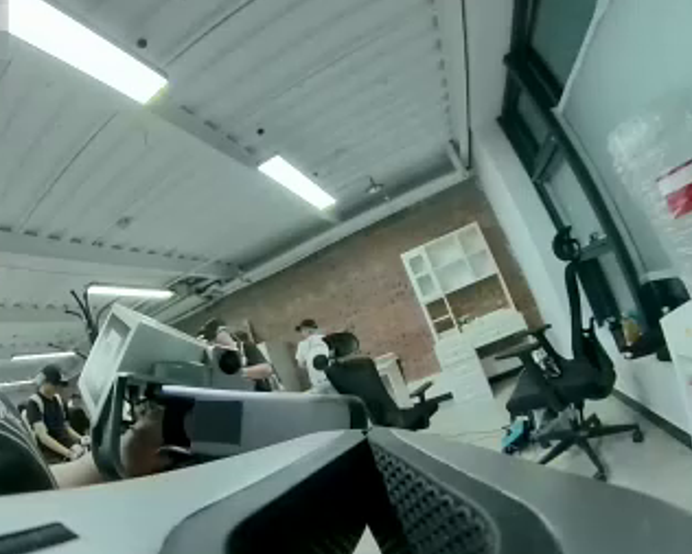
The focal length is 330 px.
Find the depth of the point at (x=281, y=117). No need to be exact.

2.5 metres.

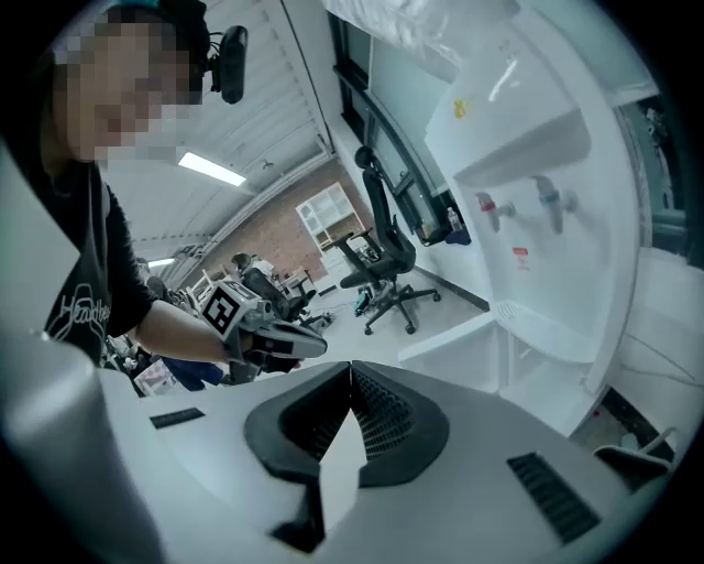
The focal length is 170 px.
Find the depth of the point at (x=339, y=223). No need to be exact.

3.4 metres.

